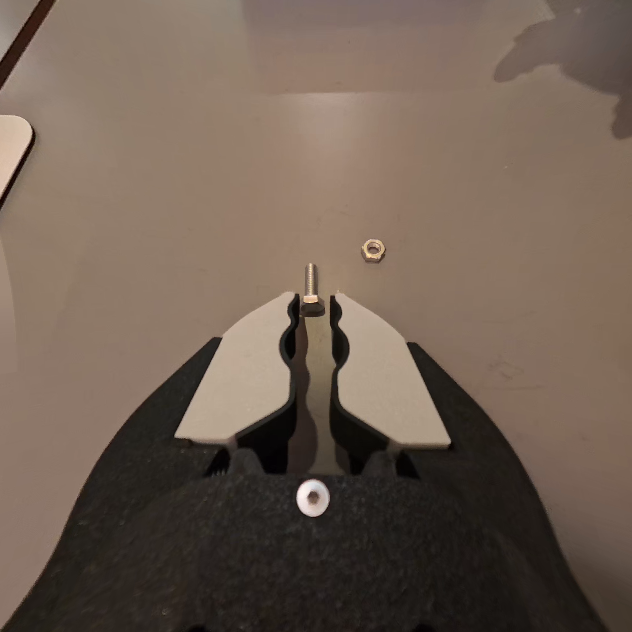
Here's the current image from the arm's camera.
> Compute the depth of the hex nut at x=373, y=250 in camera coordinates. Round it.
0.17 metres.
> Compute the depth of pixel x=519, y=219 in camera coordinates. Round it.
0.17 metres.
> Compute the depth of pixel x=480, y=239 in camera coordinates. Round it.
0.17 metres.
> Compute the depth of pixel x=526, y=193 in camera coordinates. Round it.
0.18 metres.
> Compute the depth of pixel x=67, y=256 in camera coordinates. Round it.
0.19 metres.
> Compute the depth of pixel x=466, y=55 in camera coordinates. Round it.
0.22 metres.
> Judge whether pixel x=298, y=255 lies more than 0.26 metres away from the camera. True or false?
False.
